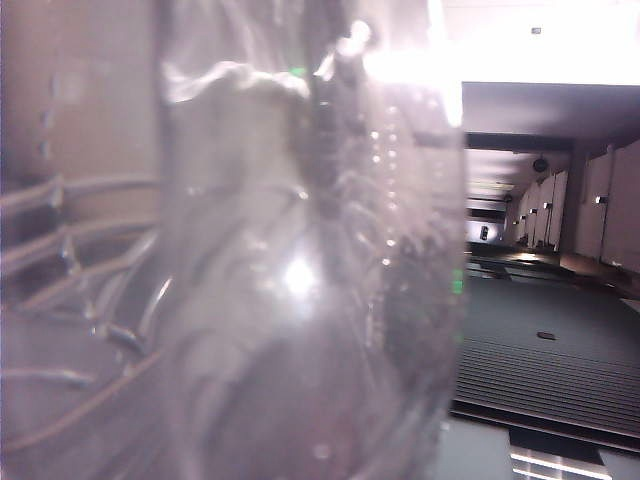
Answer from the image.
### Give me the range from the camera to the point at column 454, row 51.
Around 14.7 ft.

### How far from the camera would you say the point at column 451, row 37 is?
14.8 ft.

### Has the point at column 469, row 81 got more than 20 ft of space between it and the camera?
no

